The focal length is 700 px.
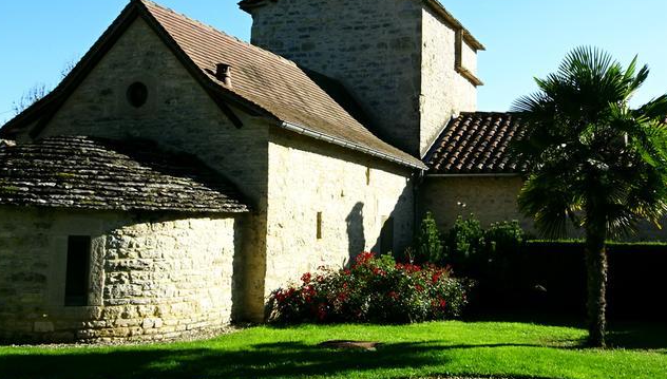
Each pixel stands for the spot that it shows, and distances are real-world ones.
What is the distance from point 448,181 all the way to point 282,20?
25.4ft

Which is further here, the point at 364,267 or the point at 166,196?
the point at 364,267

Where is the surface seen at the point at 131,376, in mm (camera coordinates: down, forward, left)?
(2465, 9611, 2642)

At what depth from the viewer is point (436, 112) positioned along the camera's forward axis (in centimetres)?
2283

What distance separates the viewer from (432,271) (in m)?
16.3

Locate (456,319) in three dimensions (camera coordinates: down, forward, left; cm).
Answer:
(301, 1605, -285)

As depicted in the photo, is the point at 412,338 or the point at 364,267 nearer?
the point at 412,338

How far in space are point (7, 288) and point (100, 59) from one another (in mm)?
5983

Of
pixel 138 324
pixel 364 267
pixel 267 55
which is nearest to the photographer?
pixel 138 324

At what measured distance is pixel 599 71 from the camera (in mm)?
11981

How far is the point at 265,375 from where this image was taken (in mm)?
9565

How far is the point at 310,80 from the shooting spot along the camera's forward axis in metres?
20.5

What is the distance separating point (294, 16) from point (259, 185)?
10.1m

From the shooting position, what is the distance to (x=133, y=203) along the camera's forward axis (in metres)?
12.7

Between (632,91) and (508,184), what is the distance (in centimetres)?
794

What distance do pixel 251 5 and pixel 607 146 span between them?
14625 millimetres

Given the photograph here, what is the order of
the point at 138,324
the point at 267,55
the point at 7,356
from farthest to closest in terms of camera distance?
the point at 267,55, the point at 138,324, the point at 7,356

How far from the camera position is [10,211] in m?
12.6

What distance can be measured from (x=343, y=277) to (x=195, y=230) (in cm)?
363

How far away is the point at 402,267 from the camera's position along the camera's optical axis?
51.9 ft

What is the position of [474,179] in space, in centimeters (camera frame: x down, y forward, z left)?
(-28, 2040, -416)

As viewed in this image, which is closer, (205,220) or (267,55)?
(205,220)

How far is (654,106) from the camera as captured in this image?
12.0m
